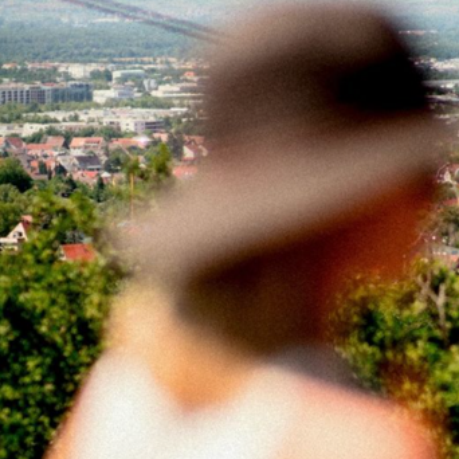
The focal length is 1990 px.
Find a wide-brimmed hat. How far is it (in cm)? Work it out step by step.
Position in the image: (294, 136)
Edge pixels: (149, 273), (399, 36)
Size in pixels = sqrt((399 - 149)**2 + (273 - 36)**2) = 344 px
True size ~ 34.0 cm
Distance = focal length * true size / size in pixels = 1990 * 34.0 / 344 = 196.7 cm
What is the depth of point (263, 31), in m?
1.992
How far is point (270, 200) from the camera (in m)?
1.940
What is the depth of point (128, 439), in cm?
199.0
